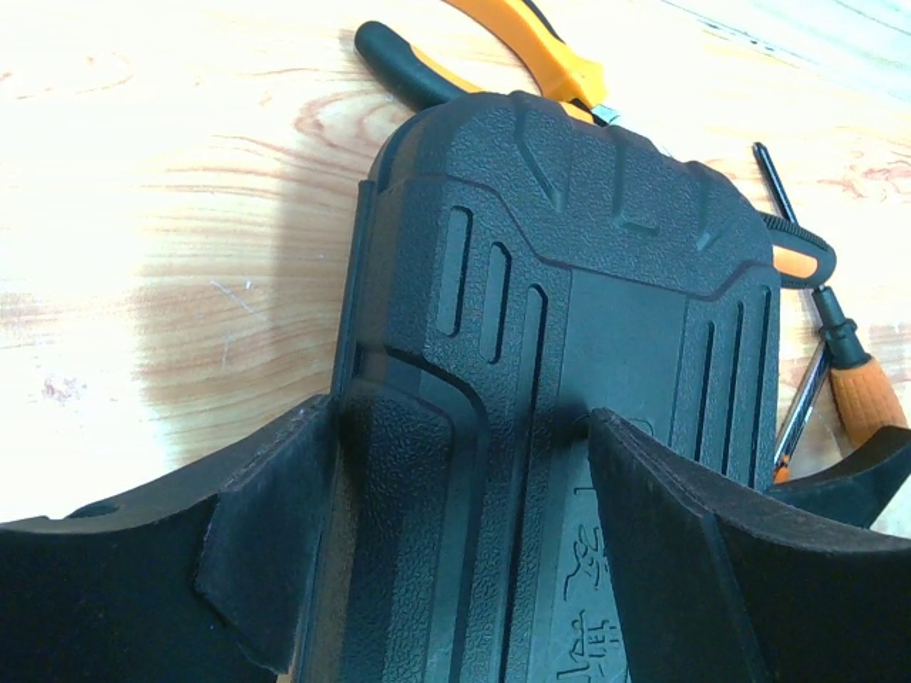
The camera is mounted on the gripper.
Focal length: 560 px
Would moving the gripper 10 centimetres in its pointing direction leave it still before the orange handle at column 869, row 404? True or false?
false
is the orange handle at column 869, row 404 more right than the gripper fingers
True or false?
true
